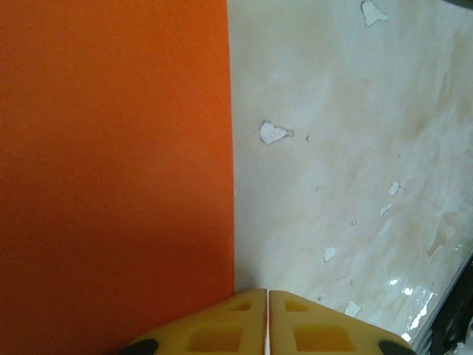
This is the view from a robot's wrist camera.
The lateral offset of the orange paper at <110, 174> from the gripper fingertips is 0.027 meters left.
